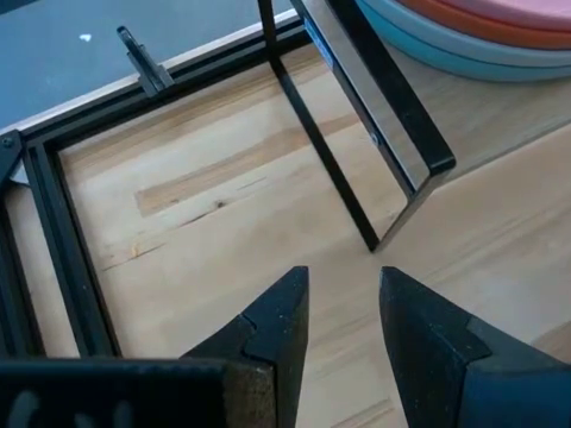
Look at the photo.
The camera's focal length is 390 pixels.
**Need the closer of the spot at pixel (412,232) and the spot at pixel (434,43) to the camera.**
the spot at pixel (434,43)

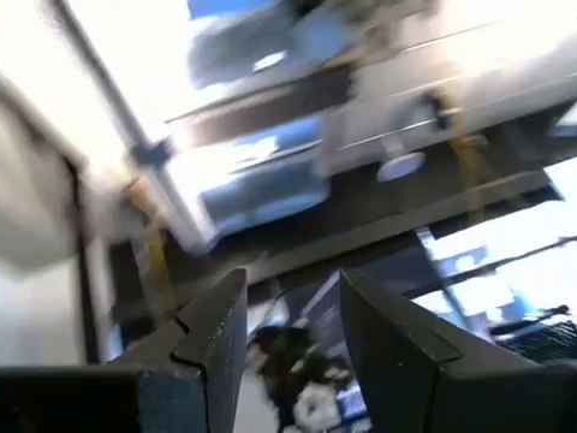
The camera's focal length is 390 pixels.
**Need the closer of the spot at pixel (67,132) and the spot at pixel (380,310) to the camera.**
the spot at pixel (380,310)

